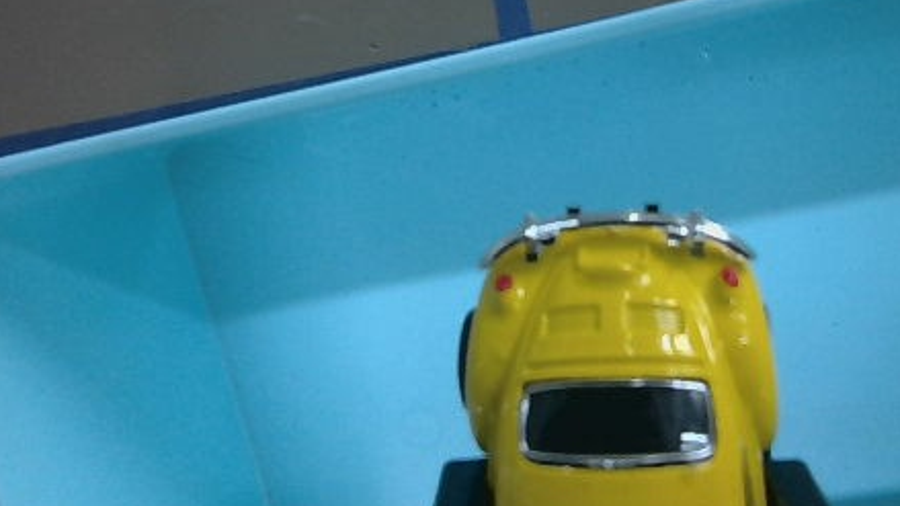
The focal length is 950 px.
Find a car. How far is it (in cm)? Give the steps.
Position in the image: (620, 382)
Opposite edges: (474, 435), (773, 435)
Size in the image = 773 - 474 = 299 px
Physical size ≈ 4.4 cm
Distance from the camera = focal length × physical size / size in the image = 950 × 4.4 / 299 = 14.0 cm
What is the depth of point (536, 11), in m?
0.29
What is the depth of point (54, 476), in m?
0.24
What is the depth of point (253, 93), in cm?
30.8
